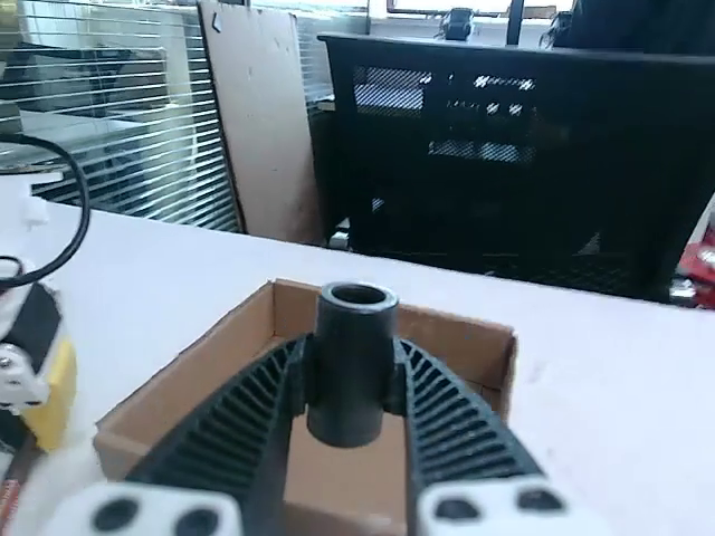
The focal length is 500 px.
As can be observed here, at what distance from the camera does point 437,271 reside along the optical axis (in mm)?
449

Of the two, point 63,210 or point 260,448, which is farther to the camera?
point 63,210

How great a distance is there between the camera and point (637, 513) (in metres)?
0.227

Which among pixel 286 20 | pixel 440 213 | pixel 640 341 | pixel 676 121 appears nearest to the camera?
pixel 640 341

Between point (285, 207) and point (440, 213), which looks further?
point (285, 207)

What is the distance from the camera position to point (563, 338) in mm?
358

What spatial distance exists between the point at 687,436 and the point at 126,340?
13.54 inches

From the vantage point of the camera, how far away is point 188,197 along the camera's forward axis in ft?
3.470

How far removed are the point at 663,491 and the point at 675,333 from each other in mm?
165

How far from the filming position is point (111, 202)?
35.22 inches

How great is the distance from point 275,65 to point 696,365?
0.892m

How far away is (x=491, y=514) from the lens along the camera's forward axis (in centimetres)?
7.0

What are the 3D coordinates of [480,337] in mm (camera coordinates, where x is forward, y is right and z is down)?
(297, 65, 41)

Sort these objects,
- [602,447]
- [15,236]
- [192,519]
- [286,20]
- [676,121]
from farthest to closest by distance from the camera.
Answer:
[286,20], [676,121], [602,447], [15,236], [192,519]

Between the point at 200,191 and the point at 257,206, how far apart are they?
0.191m

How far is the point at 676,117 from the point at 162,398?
567 millimetres

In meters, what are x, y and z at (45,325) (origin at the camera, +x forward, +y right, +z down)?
(0.205, -0.132, 0.023)

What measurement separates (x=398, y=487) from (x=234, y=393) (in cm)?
15.8

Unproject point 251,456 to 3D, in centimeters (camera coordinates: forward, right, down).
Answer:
(8.6, -2.0, 3.2)

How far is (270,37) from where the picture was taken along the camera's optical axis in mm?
959

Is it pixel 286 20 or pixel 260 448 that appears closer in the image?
pixel 260 448

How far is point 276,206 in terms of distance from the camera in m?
1.044

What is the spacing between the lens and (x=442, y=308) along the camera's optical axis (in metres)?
0.390
